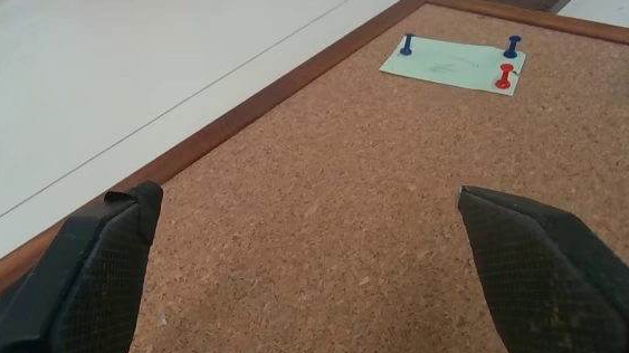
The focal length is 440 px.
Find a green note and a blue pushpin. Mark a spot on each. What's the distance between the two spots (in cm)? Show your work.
Green note: at (440, 61), depth ≈ 26.8 cm
Blue pushpin: at (514, 39), depth ≈ 25.4 cm
Offset across the image ≈ 4.0 cm
Depth offset = 26.8 − 25.4 = 1.4 cm
Total distance = √(offset across the image² + depth offset²) = √(4.0² + 1.4²) = 4.2 cm
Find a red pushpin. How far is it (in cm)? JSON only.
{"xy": [507, 67], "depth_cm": 23.3}
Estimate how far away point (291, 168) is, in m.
0.214
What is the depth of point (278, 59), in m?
0.323
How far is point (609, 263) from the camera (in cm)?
6.4
